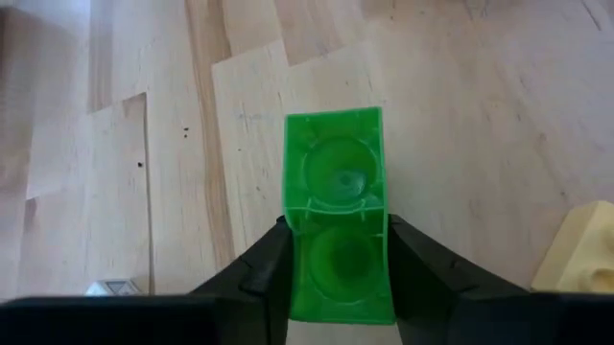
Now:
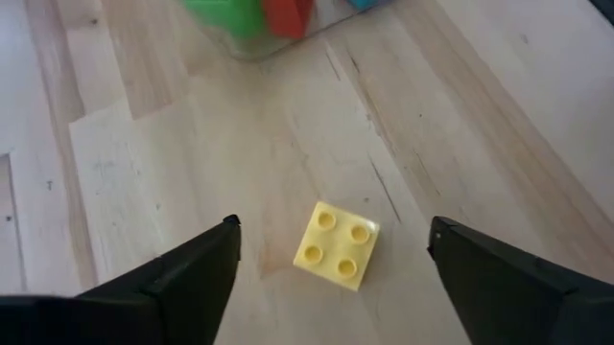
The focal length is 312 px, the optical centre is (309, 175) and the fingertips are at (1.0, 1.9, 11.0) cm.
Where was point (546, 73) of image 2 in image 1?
out of view
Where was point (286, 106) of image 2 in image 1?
[508, 61]
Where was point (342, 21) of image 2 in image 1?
out of view
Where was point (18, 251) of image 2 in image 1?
[147, 203]
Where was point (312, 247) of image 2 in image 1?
[601, 270]
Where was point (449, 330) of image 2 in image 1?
out of view
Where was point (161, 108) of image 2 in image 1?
[327, 54]
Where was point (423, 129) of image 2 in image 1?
out of view
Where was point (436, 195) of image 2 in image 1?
out of view
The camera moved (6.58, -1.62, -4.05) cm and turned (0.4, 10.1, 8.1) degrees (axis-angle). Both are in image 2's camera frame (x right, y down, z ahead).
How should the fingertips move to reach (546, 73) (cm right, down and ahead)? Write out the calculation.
Match in image 1: out of view, so can't triangulate
Depth by eye ≈ 16.4 cm
Right of the camera ≈ 12.6 cm
Down from the camera ≈ -5.5 cm
From the fingertips = (right, down, depth) - fingertips = (12.6, -5.5, 16.4) - (1.0, 1.9, 11.0) = (11.6, -7.4, 5.4) cm
If I closed now, would that point be between the fingertips? no
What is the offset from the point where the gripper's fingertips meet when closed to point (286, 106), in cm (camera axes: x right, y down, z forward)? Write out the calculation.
Match in image 1: (508, 61)
Lens distortion: small
With the camera's turn undone = (508, 61) rotated by (-0.4, -10.1, -8.1) degrees = (422, 52)
Disparity in x = 422 - 286 = 136 px
Pixels from centre = 422 - 309 = 113 px
Depth = (focal length × move right - pixels from centre × move ahead) / disparity = (312 × 6.58 - 113 × (-4.05)) / 136 = (2052.96 - (-457.65)) / 136 = 2510.61 / 136 = 18.5 cm
Right of the camera = (x - centre x) × depth / focal length = (286 - 309) × 18.5 / 312 = -1.4 cm
Down from the camera = (y - centre y) × depth / focal length = (106 - 175) × 18.5 / 312 = -4.1 cm
From the fingertips = (right, down, depth) - fingertips = (-1.4, -4.1, 18.5) - (1.0, 1.9, 11.0) = (-2.4, -6.0, 7.5) cm
If I closed now, would that point be between the fingertips? no
